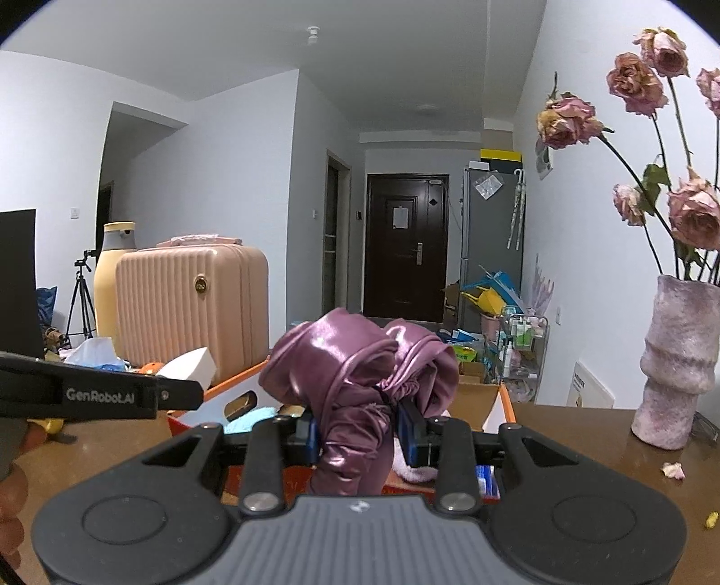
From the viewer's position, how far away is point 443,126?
3774 mm

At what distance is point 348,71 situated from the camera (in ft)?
8.168

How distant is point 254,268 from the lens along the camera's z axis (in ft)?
1.779

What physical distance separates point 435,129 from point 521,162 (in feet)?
6.041

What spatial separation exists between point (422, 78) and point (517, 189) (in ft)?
4.707

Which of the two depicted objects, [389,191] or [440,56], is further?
[389,191]

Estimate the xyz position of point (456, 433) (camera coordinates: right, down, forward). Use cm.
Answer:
(2.7, 3.1, 8.9)

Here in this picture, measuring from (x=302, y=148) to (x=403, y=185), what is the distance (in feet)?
6.985

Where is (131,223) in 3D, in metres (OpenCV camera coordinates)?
(-0.520, -0.230, 0.603)

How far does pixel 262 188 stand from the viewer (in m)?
2.698

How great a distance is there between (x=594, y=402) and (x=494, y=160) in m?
2.479

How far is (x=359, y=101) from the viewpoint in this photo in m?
3.178

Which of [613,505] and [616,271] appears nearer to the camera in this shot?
[613,505]

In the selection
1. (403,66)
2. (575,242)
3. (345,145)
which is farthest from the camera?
(345,145)

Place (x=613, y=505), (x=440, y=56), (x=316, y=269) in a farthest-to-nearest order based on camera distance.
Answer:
(x=316, y=269), (x=440, y=56), (x=613, y=505)

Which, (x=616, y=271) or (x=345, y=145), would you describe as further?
(x=345, y=145)

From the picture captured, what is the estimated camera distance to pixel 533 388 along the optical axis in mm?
1840

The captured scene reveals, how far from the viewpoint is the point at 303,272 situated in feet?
10.406

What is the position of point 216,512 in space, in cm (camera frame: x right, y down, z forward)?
(-2.6, 3.4, 4.9)

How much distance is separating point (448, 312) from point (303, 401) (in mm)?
4577

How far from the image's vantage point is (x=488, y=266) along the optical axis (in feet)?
9.090

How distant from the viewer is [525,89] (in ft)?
6.715

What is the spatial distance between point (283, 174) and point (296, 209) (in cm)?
35.4
